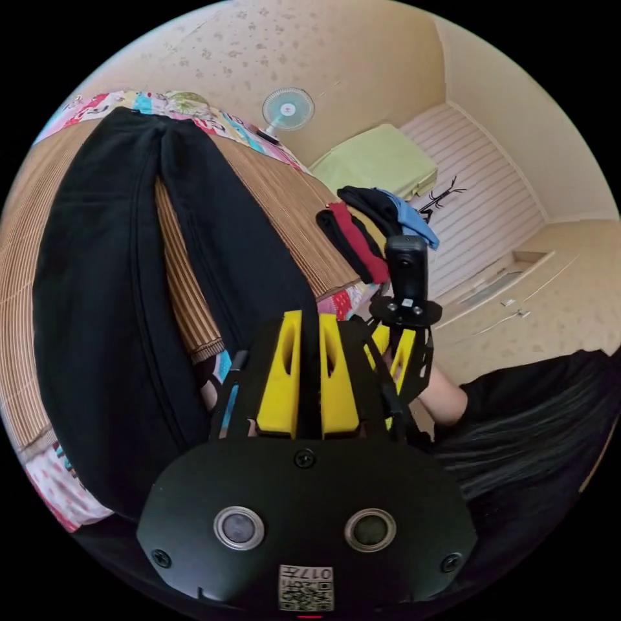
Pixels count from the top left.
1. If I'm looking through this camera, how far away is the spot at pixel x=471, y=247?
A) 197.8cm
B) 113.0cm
A
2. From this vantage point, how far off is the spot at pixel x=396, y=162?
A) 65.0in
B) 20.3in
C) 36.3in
A
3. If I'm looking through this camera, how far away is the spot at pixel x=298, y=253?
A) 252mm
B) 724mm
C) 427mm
C
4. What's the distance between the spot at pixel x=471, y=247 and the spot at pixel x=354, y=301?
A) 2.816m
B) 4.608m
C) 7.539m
A
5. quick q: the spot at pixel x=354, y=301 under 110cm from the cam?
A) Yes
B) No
A
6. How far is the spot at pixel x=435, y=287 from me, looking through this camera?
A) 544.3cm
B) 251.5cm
B
